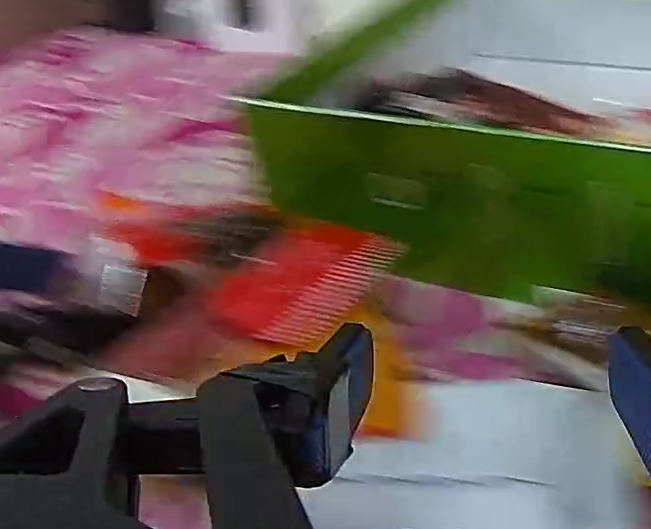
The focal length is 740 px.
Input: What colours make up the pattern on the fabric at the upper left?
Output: Pink and white
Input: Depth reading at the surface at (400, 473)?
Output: Approximately 17.1 cm.
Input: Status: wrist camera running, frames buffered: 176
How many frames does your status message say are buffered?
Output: 176 frames
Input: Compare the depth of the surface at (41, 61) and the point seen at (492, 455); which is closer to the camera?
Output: The point seen at (492, 455).
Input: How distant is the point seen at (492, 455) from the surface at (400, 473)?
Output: Approximately 2.3 cm.
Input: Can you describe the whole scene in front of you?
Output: Your dark gripper is at the bottom of a motion-blurred view, with red, orange and dark items scattered beyond it. A green open container with things inside stands on the right, and a pink and white patterned fabric spreads out on the left. A pale white surface lies in the foreground.
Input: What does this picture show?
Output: A blurry view past your dark gripper shows a green open container and a jumble of colourful items on and around a pink and white patterned surface.
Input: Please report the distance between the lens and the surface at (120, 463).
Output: Approximately 8.2 cm.
